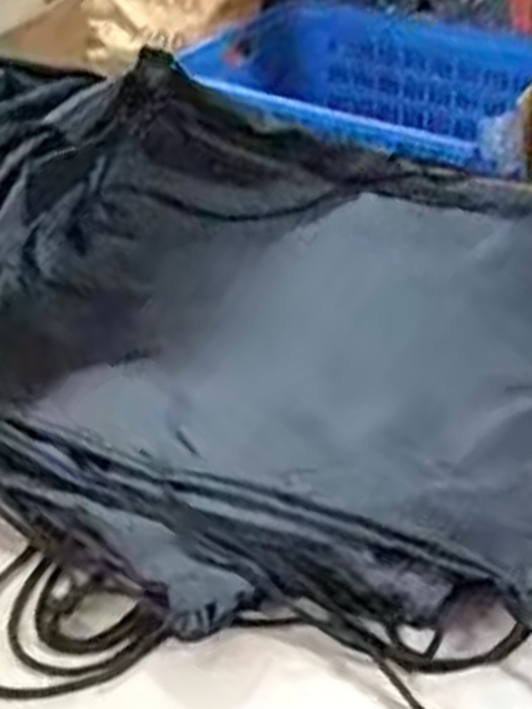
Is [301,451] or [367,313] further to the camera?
[367,313]

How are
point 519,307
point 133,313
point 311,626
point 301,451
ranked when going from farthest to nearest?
point 133,313
point 519,307
point 301,451
point 311,626

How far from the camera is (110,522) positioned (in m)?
0.55

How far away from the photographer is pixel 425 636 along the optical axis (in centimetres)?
49.7

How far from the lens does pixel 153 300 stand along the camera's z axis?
721mm

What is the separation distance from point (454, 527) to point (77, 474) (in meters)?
0.19

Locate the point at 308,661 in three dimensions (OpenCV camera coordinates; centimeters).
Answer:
(1.9, 13.4, 49.6)

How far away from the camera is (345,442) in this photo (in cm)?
56.7

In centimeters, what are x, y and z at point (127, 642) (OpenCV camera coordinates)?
(-6.0, 12.6, 50.6)

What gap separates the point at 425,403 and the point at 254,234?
0.20 m

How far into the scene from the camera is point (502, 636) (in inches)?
19.28

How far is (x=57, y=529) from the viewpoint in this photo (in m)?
0.56

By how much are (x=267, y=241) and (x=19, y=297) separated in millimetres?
158

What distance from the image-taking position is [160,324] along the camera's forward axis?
691mm

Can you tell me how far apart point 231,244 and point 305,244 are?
52 mm

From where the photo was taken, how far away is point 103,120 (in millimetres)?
742

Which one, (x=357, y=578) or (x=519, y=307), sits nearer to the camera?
(x=357, y=578)

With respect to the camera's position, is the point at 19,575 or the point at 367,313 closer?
the point at 19,575

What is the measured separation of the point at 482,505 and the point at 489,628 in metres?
0.06

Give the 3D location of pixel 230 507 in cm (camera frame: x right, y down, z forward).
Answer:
(-1.6, 7.2, 54.0)

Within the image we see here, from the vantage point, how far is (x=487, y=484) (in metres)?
0.54

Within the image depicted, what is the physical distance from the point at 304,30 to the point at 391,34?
0.17 meters

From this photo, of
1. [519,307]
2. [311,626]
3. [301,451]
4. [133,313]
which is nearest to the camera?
[311,626]
